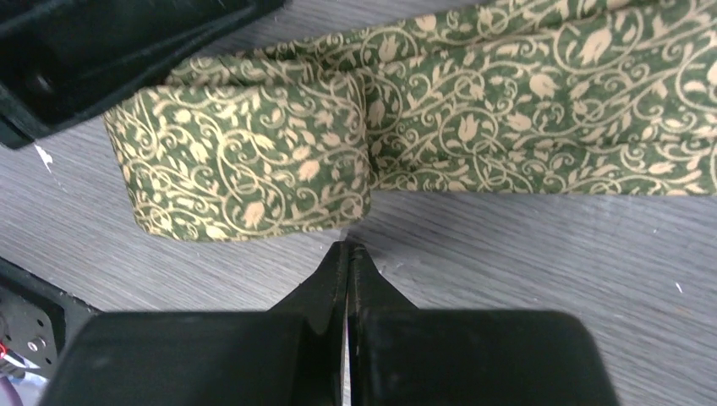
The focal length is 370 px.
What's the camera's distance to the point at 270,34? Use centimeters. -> 12.8 centimeters, roughly.
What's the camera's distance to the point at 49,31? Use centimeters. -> 8.4 centimeters, roughly.
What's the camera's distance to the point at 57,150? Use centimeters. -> 19.0 centimeters, roughly.
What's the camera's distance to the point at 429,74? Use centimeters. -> 10.3 centimeters, roughly.
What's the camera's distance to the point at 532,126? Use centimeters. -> 10.1 centimeters, roughly.
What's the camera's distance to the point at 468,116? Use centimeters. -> 10.4 centimeters, roughly.
